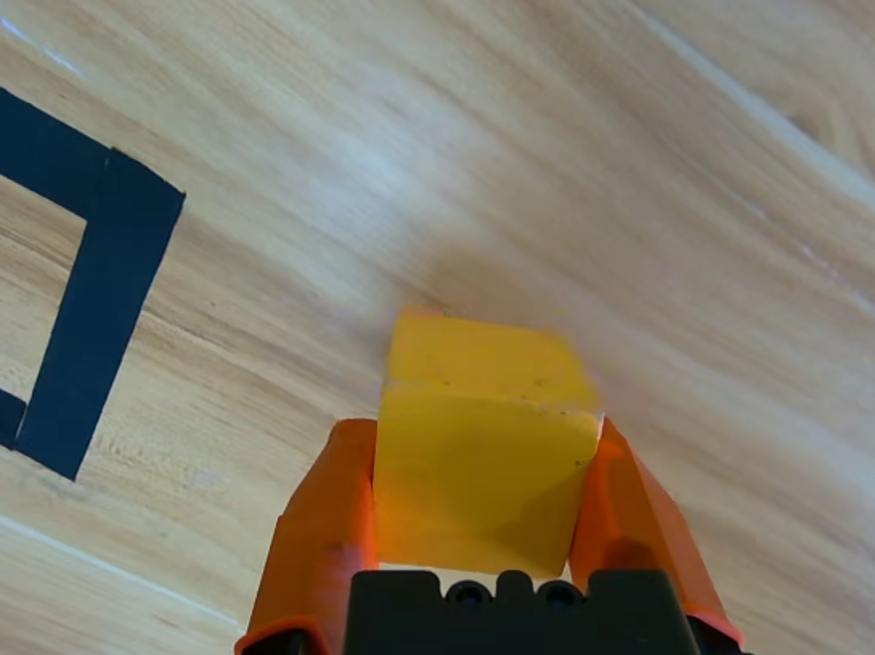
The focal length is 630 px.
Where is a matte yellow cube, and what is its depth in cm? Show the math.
Position in the image: (492, 418)
Edge pixels: (380, 431), (586, 466)
Size in pixels = sqrt((586 - 380)**2 + (466 - 431)**2) = 209 px
Physical size ~ 4.1 cm
Distance = focal length * physical size / size in pixels = 630 * 4.1 / 209 = 12.4 cm
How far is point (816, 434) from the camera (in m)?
0.175
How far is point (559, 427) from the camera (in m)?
0.120
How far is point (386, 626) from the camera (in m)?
0.075
